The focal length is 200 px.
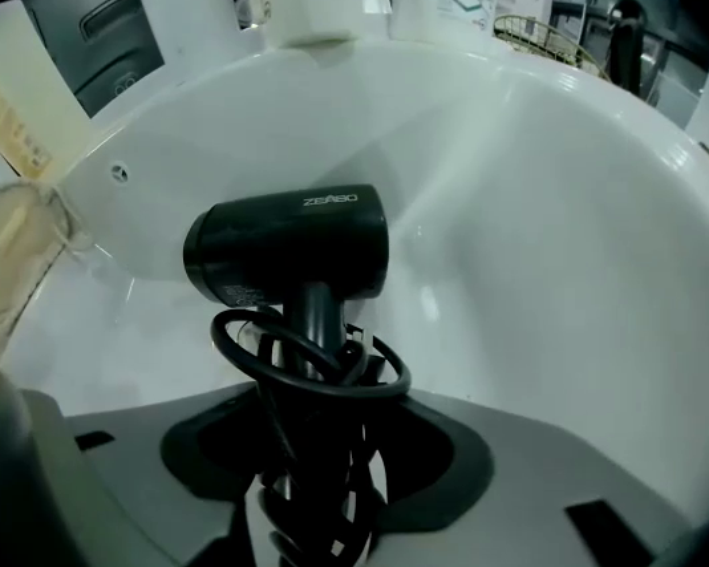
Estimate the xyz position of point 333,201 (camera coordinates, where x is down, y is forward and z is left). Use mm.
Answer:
(-43, 99, 10)

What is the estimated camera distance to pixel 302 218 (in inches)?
3.72

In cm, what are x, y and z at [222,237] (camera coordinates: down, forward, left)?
(-2.5, 9.0, 6.8)

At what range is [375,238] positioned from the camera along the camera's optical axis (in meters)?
0.097

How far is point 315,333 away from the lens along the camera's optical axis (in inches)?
3.59

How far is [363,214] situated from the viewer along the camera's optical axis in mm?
97

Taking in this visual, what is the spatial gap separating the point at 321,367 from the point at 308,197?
8.5 centimetres

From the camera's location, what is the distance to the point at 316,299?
0.096 m

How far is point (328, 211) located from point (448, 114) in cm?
9.5

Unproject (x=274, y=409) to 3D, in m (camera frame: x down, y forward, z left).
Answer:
(0.051, 0.068, 0.031)

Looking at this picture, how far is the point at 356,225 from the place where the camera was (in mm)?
96

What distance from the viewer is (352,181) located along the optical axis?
12.1cm

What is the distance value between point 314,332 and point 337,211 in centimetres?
6.0

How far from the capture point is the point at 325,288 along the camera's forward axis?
99 millimetres

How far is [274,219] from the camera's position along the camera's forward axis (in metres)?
0.093

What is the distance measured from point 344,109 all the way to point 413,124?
0.136 feet

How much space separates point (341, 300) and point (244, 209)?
0.072 m
